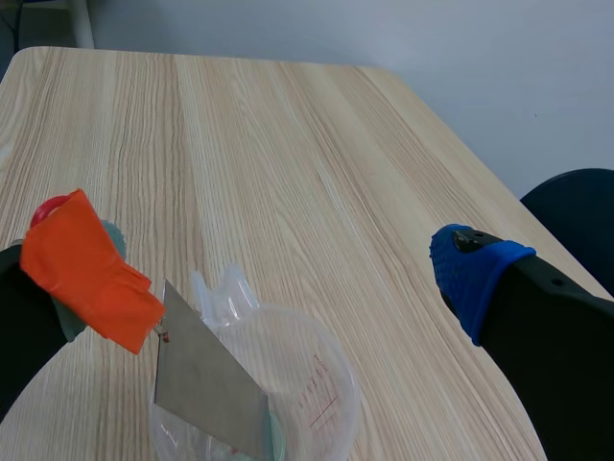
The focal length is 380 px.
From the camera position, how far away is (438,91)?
68.5cm

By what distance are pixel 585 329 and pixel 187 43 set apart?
85.6 centimetres

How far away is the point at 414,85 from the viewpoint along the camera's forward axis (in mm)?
692

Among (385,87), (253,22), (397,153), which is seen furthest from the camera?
(253,22)

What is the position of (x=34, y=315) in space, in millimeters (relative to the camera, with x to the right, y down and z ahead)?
(-63, 20, 84)

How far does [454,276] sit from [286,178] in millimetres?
330

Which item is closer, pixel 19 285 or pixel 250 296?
pixel 19 285

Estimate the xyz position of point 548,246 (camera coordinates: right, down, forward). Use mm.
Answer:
(267, 20, 422)

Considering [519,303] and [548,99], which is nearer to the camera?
[519,303]

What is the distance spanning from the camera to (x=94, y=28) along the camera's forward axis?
0.791 metres

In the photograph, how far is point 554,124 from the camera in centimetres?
65.9

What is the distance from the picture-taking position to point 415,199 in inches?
17.08

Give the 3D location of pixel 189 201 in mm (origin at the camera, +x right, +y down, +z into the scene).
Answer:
(-119, -26, 362)

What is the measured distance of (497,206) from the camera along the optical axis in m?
0.457

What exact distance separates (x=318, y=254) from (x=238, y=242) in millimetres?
73

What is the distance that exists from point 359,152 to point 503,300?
0.412 meters

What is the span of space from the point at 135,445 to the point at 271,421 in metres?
0.079

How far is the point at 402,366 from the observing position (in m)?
0.284

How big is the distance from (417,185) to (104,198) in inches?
13.31

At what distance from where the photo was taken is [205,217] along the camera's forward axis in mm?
351

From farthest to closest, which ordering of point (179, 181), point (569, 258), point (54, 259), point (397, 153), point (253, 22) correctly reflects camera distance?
point (253, 22)
point (397, 153)
point (569, 258)
point (179, 181)
point (54, 259)

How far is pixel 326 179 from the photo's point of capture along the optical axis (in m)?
0.428

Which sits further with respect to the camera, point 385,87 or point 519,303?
point 385,87
